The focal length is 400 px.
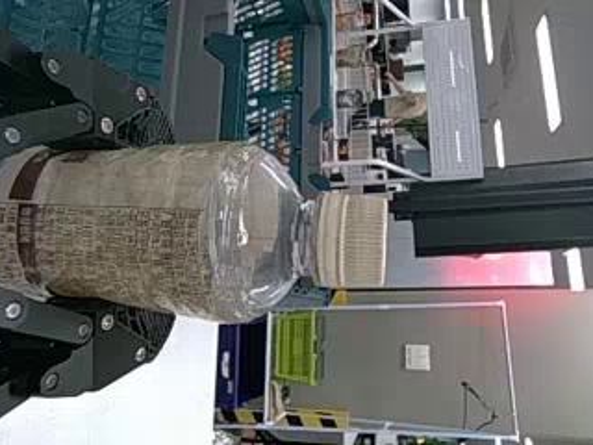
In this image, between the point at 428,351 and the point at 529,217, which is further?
the point at 428,351

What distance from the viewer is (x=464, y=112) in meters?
1.55

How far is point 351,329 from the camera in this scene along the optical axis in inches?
86.34

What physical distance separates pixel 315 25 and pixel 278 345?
1649 millimetres

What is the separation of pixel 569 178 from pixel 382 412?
1.42 m

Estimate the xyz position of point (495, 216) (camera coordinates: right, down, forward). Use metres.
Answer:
(0.732, -0.024, 1.431)

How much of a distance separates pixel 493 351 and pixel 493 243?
0.78m

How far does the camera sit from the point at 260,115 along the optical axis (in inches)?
23.65

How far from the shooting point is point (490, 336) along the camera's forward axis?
6.461 feet

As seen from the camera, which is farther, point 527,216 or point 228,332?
point 228,332

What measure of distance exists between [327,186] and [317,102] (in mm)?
128

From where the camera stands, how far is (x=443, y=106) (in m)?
1.58

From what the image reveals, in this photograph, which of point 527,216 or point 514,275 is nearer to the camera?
point 527,216

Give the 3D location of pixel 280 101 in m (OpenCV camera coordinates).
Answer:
(-0.022, -0.180, 0.598)

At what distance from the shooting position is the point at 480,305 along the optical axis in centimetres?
201.3

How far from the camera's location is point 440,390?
77.94 inches

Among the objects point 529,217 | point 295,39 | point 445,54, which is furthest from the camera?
point 445,54

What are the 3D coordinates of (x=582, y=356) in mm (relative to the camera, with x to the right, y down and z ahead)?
(1379, 648, 1842)

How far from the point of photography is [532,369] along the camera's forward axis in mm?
1896

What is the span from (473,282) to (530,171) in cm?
79.5

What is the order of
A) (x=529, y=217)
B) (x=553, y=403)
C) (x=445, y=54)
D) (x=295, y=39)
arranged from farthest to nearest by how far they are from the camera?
(x=553, y=403), (x=445, y=54), (x=529, y=217), (x=295, y=39)

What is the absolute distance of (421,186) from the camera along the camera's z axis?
5.084 feet

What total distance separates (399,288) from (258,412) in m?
0.96
